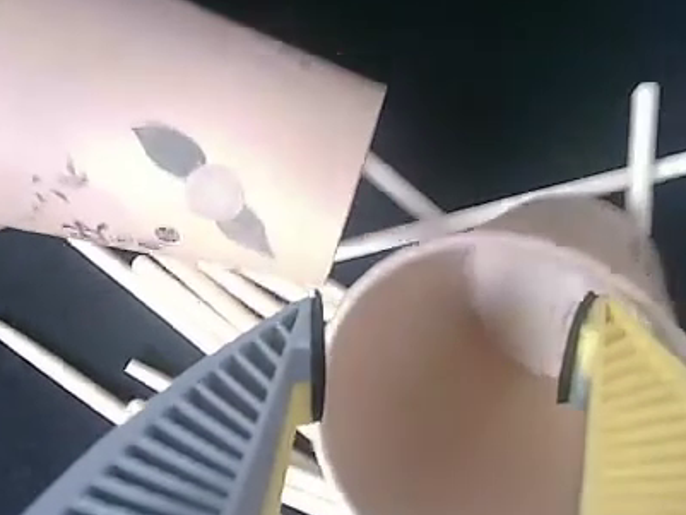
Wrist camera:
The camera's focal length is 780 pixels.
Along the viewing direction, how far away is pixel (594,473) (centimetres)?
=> 9.3 cm.
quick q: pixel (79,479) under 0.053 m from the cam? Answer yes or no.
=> No.
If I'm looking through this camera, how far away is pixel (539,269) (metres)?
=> 0.225 m.
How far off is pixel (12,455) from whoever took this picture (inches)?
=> 10.0 in.
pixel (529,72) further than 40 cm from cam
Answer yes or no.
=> No.
